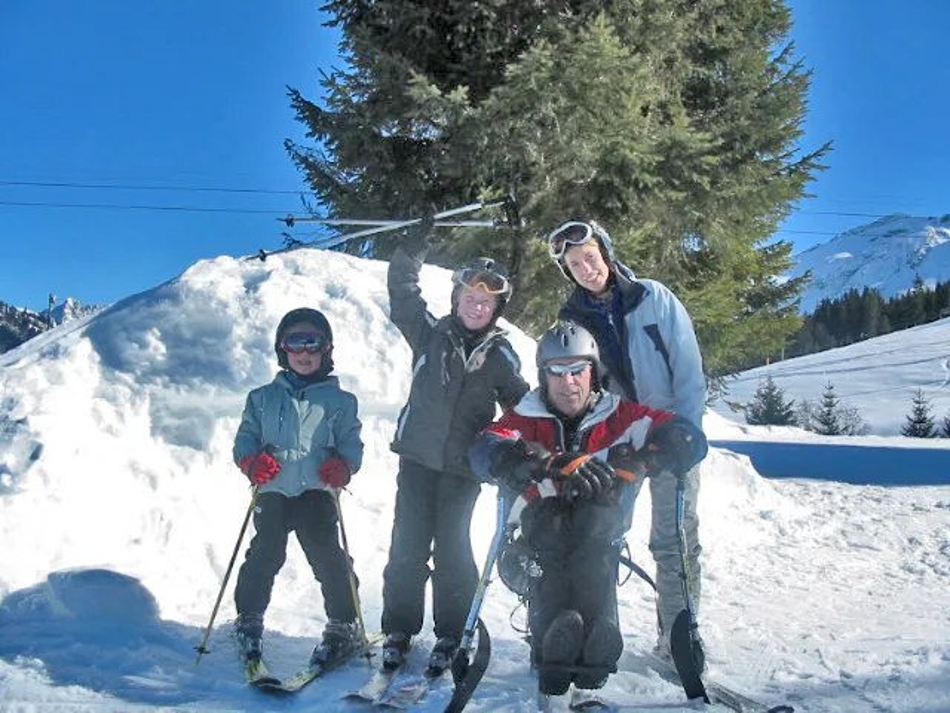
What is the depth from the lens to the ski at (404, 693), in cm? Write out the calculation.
Opposite edges: (378, 706), (443, 674)
True size across the view ≈ 31.9 cm
Apparent size = sqrt((443 - 378)^2 + (706 - 674)^2) = 72 px
Focal length ≈ 750 px
Depth = focal length * true size / apparent size = 750 * 31.9 / 72 = 332.3 cm
